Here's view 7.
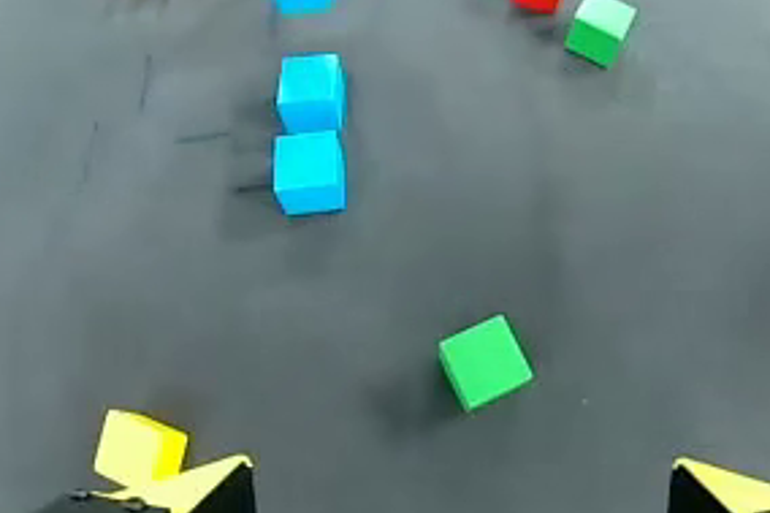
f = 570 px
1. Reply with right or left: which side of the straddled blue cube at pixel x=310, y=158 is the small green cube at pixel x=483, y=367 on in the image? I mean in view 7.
right
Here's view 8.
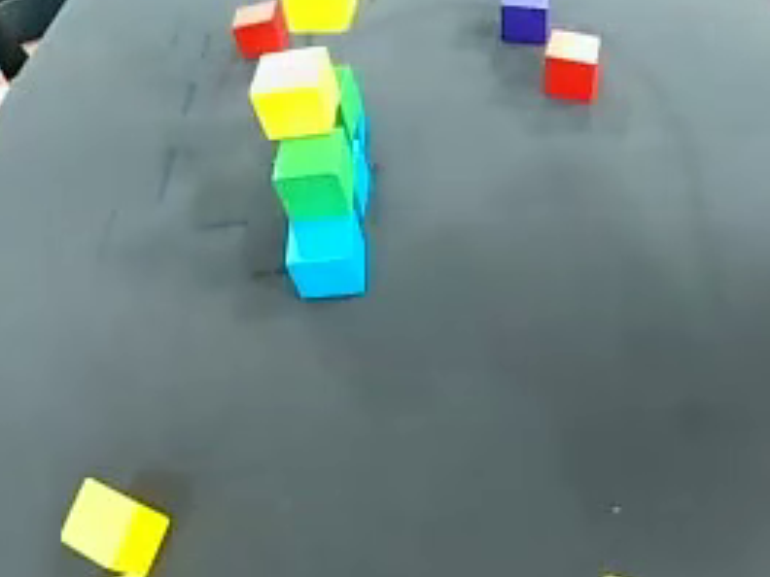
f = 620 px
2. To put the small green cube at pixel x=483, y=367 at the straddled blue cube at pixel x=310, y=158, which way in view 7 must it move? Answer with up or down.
up
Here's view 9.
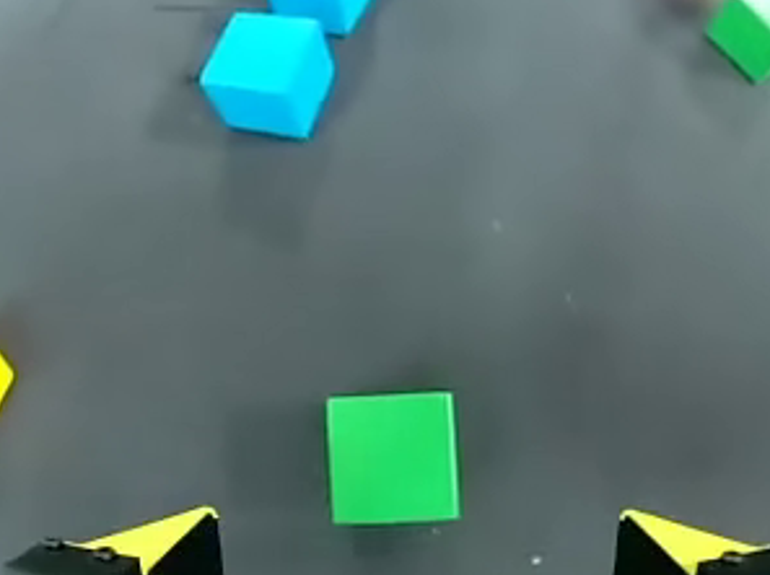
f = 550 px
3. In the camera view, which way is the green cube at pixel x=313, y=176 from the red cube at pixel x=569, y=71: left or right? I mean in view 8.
left
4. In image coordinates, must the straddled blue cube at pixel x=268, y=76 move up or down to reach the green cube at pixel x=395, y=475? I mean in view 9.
down
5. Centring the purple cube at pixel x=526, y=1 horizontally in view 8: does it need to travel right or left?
left
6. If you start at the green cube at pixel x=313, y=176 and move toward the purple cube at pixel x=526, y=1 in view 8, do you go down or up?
up
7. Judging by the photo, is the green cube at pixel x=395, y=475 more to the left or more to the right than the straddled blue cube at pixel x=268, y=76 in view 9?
right
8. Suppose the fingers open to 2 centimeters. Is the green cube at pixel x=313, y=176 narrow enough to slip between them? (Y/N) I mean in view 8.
N.
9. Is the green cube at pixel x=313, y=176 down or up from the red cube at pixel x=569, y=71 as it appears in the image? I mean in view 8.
down
